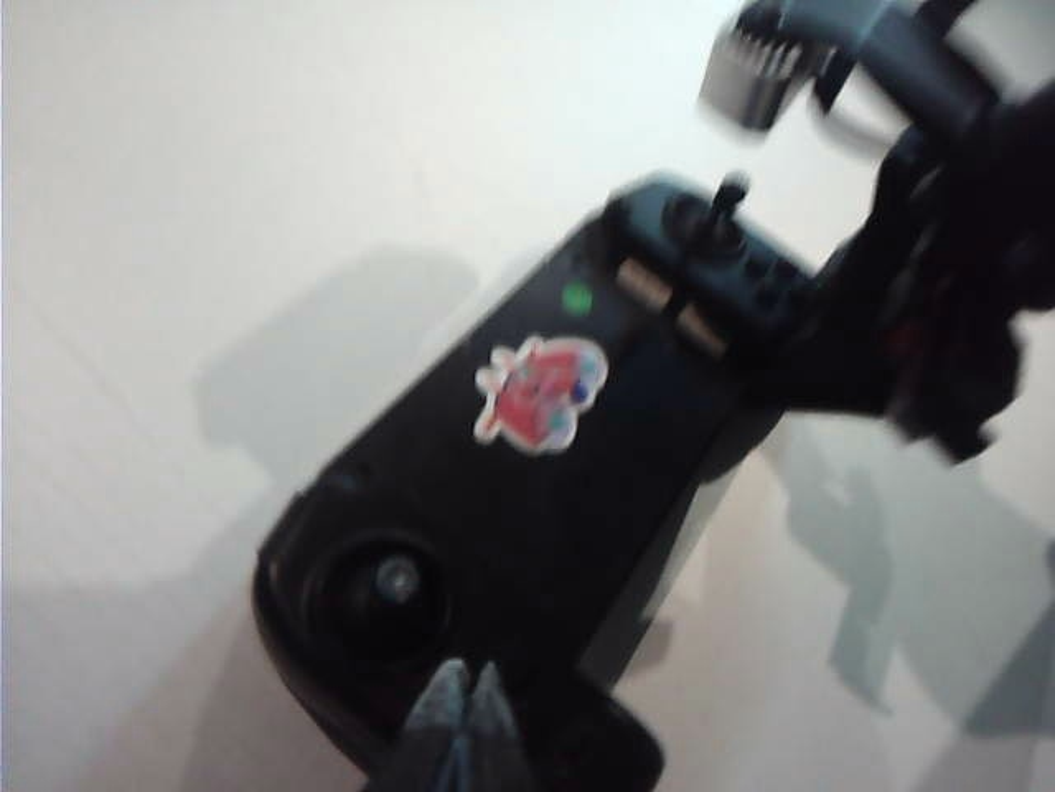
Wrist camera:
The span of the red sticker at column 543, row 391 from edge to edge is 3.5 centimetres.
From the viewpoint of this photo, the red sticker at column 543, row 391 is 22.0 centimetres away.
